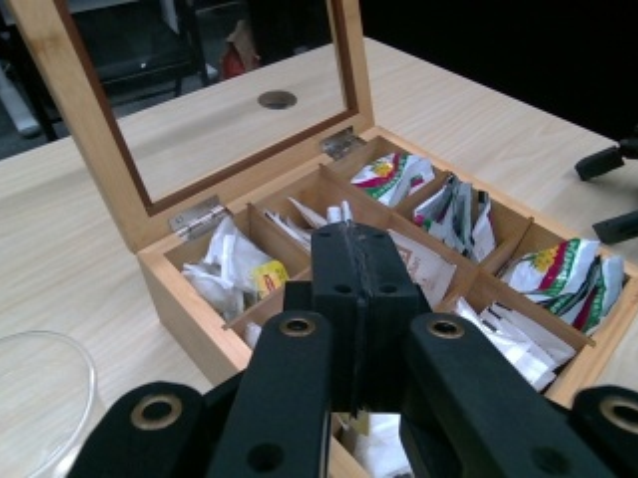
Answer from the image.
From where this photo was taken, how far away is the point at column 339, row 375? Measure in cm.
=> 8.4 cm
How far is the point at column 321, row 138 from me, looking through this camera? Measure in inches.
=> 13.4 in
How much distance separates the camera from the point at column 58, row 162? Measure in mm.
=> 443 mm
